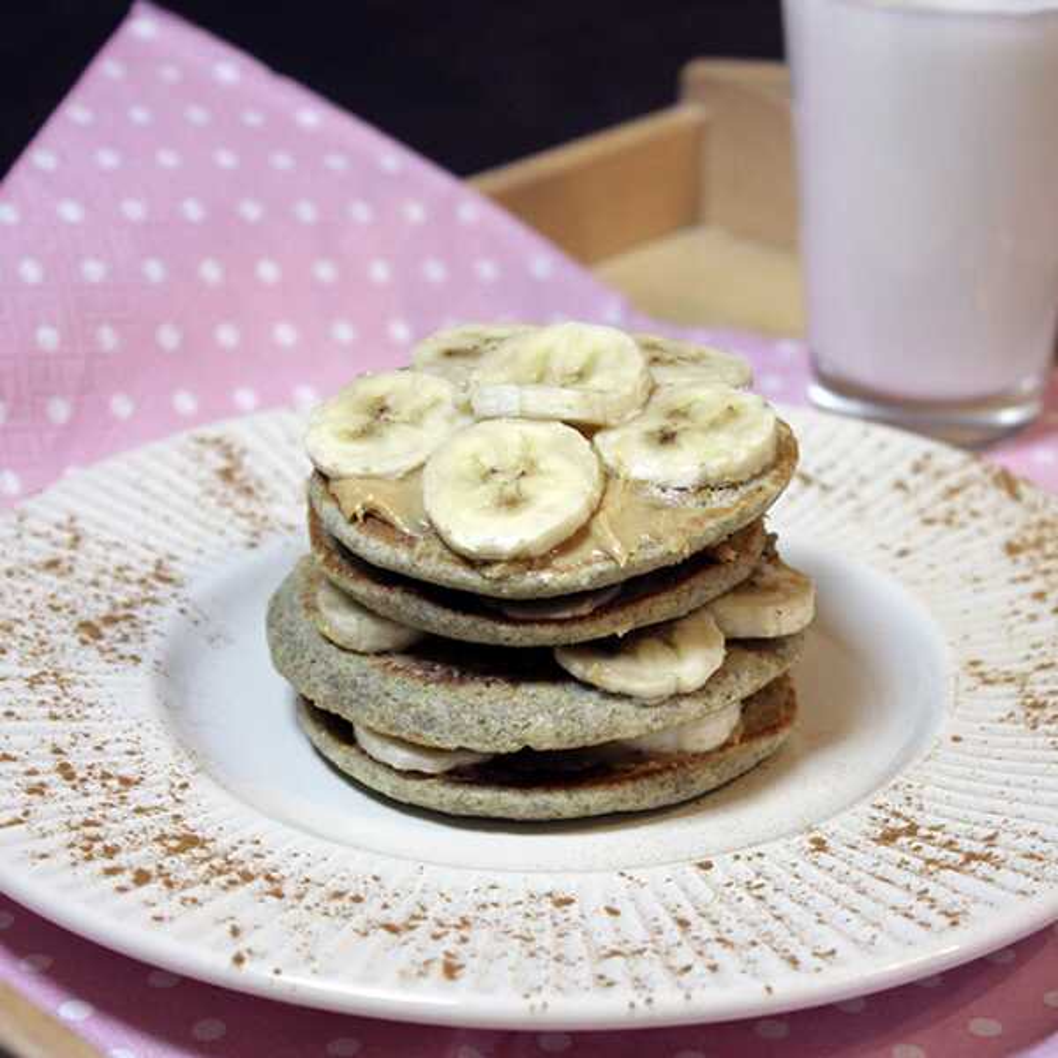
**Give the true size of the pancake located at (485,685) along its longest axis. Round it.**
~4 in

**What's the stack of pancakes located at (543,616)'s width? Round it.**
~4 in

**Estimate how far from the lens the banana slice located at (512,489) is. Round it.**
~21 in

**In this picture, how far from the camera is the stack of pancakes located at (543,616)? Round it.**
~21 in

